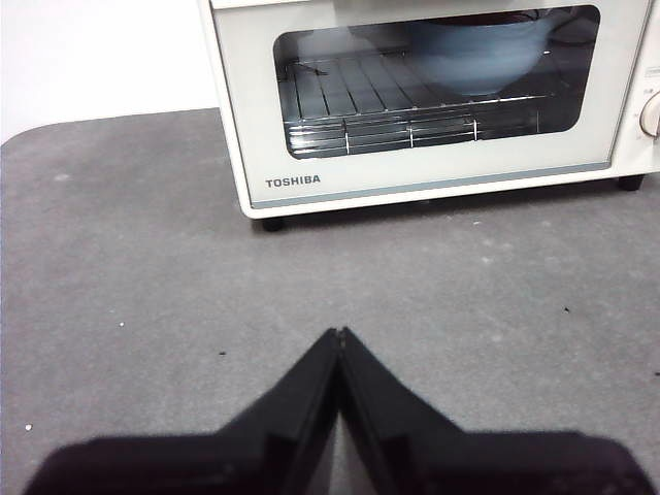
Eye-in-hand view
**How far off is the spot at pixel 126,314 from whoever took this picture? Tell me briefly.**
31.8 cm, roughly.

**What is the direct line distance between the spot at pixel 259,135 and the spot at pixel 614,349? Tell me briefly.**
approx 26.0 cm

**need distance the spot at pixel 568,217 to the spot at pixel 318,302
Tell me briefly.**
22.0 cm

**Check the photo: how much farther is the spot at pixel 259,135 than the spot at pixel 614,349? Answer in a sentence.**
The gap is 6.5 cm.

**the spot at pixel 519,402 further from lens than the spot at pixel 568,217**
No.

